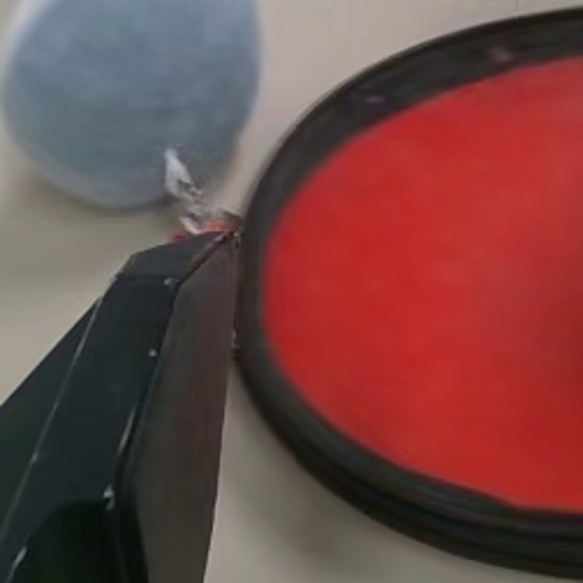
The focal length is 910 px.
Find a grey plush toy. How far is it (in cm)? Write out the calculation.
Position in the image: (130, 47)
Edge pixels: (8, 41), (257, 41)
Span in the image = 257 - 8 = 249 px
Physical span ~ 7.4 cm
Depth = focal length * physical span / span in the image = 910 * 7.4 / 249 = 27.0 cm
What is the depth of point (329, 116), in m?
0.293
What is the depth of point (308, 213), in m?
0.272
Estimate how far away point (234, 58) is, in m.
0.285
